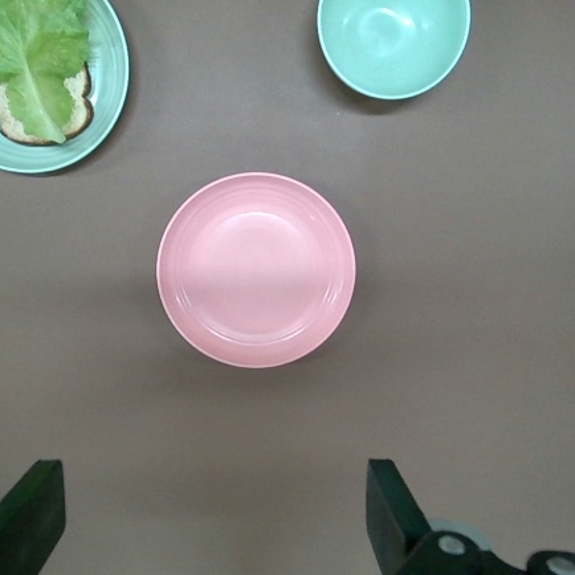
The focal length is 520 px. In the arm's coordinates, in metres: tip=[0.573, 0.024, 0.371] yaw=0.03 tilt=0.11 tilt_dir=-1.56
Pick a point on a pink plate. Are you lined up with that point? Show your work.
Pink plate: at (255, 259)
Where the gripper would land: (239, 264)
Gap right in the image ≈ 0.015 m
Gap up in the image ≈ 0.006 m
Image right, in the arm's axes = (cos(yaw), sin(yaw)) = (cos(0.03), sin(0.03)) = (1.000, 0.030)
Image up, in the arm's axes = (-sin(yaw), cos(yaw)) = (-0.030, 1.000)
Move = gap right * image right + gap up * image up = 0.015 * (1.000, 0.030) + 0.006 * (-0.030, 1.000) = (0.015, 0.006) m
Goal = tip + move = (0.573, 0.024) + (0.015, 0.006) = (0.588, 0.030) m
Length of the move = sqrt(0.015^2 + 0.006^2) = 0.016 m
Lined up (within 0.02 m)? 0.016 < 0.02, so yes
